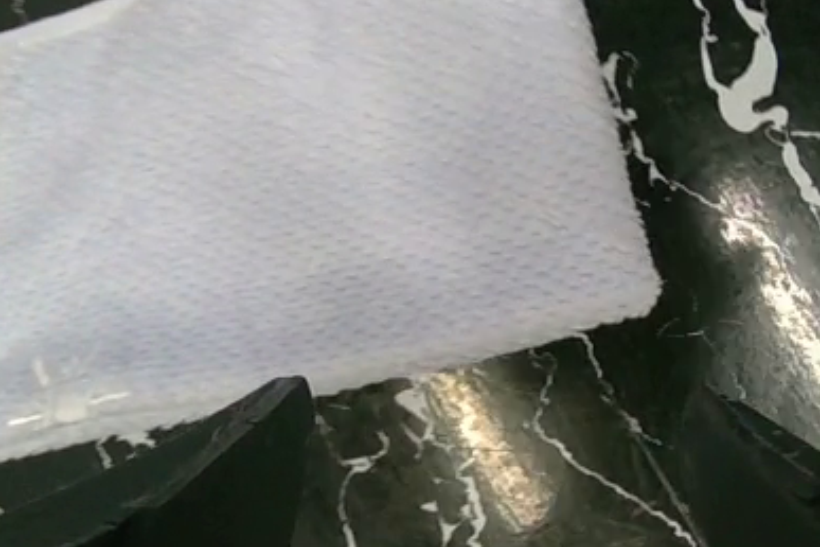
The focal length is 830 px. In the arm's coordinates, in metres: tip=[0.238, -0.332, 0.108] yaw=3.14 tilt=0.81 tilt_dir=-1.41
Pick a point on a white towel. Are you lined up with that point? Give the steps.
White towel: pixel (325, 157)
Spot straight below the gripper: (554, 347)
Offset right in the picture ≈ -0.063 m
Offset up in the picture ≈ 0.053 m
Picture right, in the arm's axes = (cos(yaw), sin(yaw)) = (cos(3.14), sin(3.14)) = (-1.000, 0.002)
Picture up, in the arm's axes = (-sin(yaw), cos(yaw)) = (-0.002, -1.000)
Move = offset right × picture right + offset up × picture up = -0.063 × (-1.000, 0.002) + 0.053 × (-0.002, -1.000) = (0.063, -0.053) m
Goal = tip + move = (0.238, -0.332) + (0.063, -0.053) = (0.301, -0.385) m
Distance to move = √(0.063² + (-0.053)²) = 0.082 m
Lined up (within 0.02 m)? 0.082 ≥ 0.02, so no
